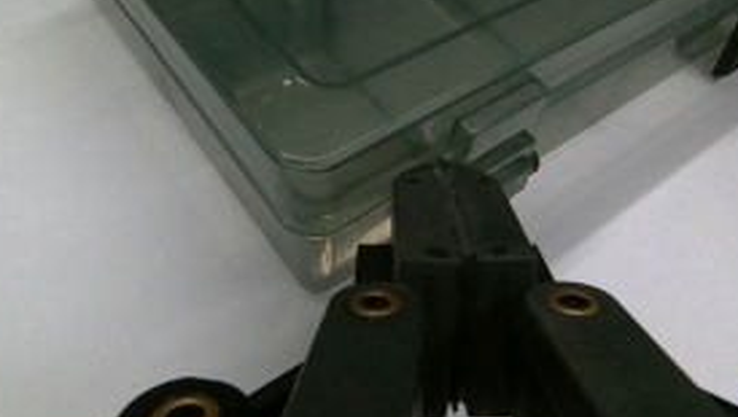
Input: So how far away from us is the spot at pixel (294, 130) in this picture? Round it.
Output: ~0.09 m
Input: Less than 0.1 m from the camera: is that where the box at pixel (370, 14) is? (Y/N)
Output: N
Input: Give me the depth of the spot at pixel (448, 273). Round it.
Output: ~0.07 m
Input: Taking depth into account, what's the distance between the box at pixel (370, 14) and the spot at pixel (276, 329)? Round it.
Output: ~0.07 m
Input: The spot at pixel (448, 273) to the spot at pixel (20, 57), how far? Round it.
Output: ~0.15 m
